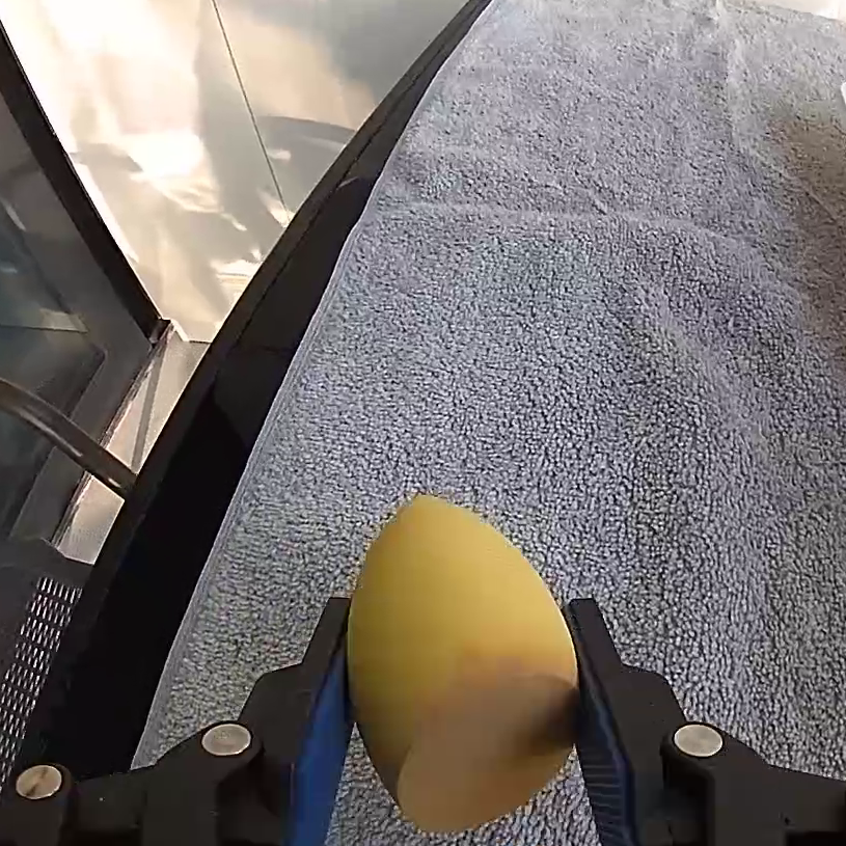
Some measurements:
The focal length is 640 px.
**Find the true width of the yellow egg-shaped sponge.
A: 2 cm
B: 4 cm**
B

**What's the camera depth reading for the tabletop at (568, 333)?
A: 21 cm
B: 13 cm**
A

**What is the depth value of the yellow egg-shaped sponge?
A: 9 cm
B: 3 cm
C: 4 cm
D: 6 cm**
A

